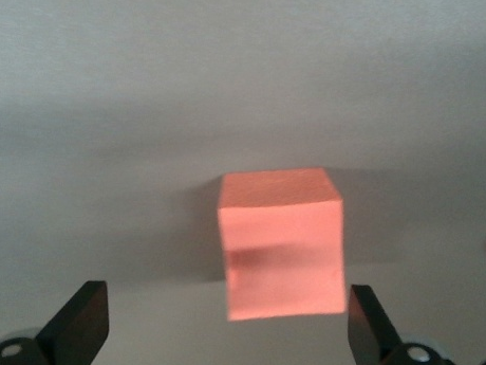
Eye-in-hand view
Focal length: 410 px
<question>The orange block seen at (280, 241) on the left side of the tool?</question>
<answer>No.</answer>
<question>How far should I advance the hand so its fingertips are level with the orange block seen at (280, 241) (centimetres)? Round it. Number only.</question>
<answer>3</answer>
